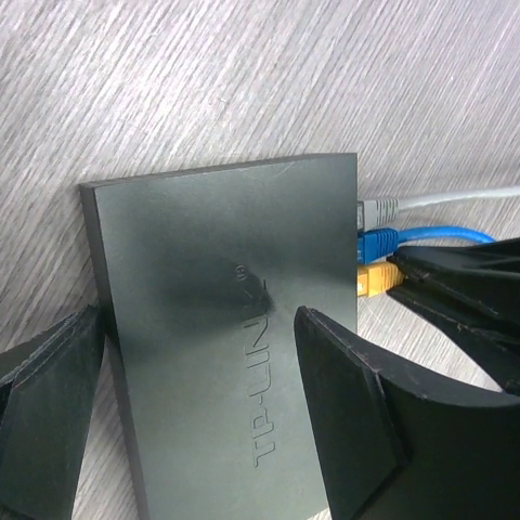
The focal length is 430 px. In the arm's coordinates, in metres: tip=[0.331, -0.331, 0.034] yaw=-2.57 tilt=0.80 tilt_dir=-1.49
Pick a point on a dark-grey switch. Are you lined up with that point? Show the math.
Dark-grey switch: at (219, 314)
Where the gripper would land if lowered straight down: (199, 314)
Offset right in the picture: about 0.005 m
Offset up in the picture: about 0.002 m
Picture right, in the arm's axes = (cos(yaw), sin(yaw)) = (cos(-2.57), sin(-2.57)) = (-0.841, -0.541)
Picture up, in the arm's axes = (-sin(yaw), cos(yaw)) = (0.541, -0.841)
Move = offset right * picture right + offset up * picture up = 0.005 * (-0.841, -0.541) + 0.002 * (0.541, -0.841) = (-0.003, -0.004) m
New position = tip + move = (0.331, -0.331) + (-0.003, -0.004) = (0.328, -0.335) m
Distance to move = sqrt((-0.003)^2 + (-0.004)^2) = 0.005 m
Lined up (within 0.02 m)? 0.005 < 0.02, so yes
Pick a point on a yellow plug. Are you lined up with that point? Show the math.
Yellow plug: at (378, 281)
Where the gripper would land if lowered straight down: (199, 314)
Offset right in the picture: about 0.087 m
Offset up in the picture: about 0.004 m
Picture right, in the arm's axes = (cos(yaw), sin(yaw)) = (cos(-2.57), sin(-2.57)) = (-0.841, -0.541)
Picture up, in the arm's axes = (-sin(yaw), cos(yaw)) = (0.541, -0.841)
Move = offset right * picture right + offset up * picture up = 0.087 * (-0.841, -0.541) + 0.004 * (0.541, -0.841) = (-0.071, -0.050) m
New position = tip + move = (0.331, -0.331) + (-0.071, -0.050) = (0.260, -0.381) m
Distance to move = sqrt((-0.071)^2 + (-0.050)^2) = 0.087 m
Lined up (within 0.02 m)? 0.087 >= 0.02, so no
